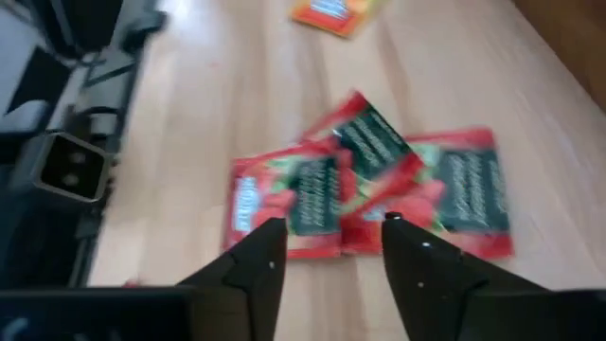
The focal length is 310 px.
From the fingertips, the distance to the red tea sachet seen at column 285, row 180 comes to 0.072 m.
